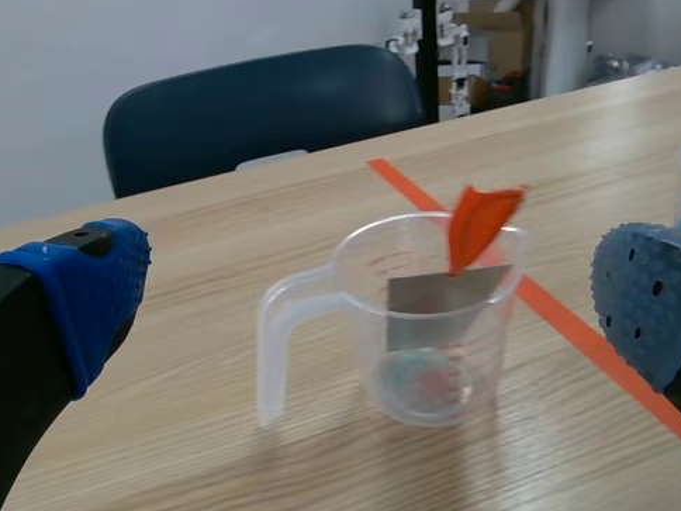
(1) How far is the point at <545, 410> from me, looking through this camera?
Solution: 29.3 cm from the camera.
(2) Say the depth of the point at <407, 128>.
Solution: 77.5 cm, roughly.
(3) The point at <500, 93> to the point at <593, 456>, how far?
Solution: About 224.6 cm, straight-line.
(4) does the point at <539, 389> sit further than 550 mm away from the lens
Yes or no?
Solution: no
